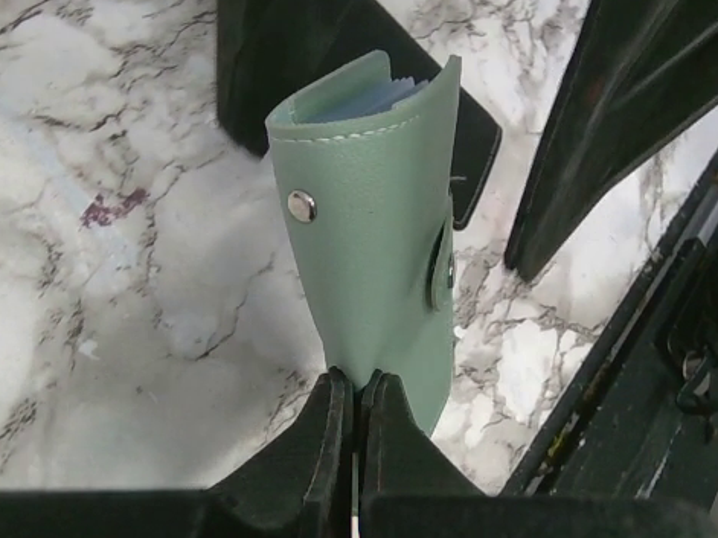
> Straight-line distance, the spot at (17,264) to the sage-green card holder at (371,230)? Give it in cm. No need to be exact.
Approximately 14 cm
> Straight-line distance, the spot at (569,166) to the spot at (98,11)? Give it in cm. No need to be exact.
Approximately 20 cm
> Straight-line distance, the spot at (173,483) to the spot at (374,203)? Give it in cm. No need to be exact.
Approximately 14 cm
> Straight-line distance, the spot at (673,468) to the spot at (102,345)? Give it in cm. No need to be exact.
Approximately 34 cm
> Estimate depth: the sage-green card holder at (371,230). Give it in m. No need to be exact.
Approximately 0.12 m
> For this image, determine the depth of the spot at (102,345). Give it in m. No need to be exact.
Approximately 0.21 m
